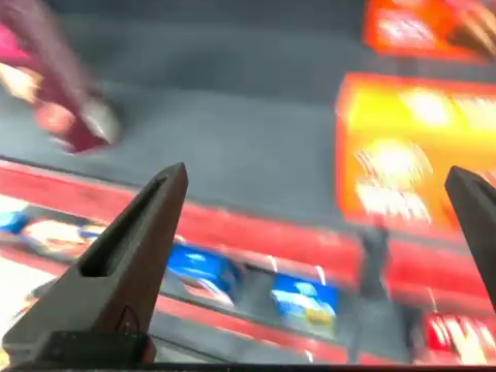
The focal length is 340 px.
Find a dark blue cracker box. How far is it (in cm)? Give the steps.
Pixel: (307, 299)
Edges: (272, 296), (335, 312)
Apparent span = sqrt((335 - 272)**2 + (312 - 296)**2) = 65 px
Actual span ~ 10.6 cm
Depth = focal length * actual span / apparent span = 340 * 10.6 / 65 = 55.4 cm
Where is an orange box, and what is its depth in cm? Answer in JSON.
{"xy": [469, 30], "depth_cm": 38.7}
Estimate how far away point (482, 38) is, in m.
0.390
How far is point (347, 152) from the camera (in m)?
0.233
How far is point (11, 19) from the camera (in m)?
0.244
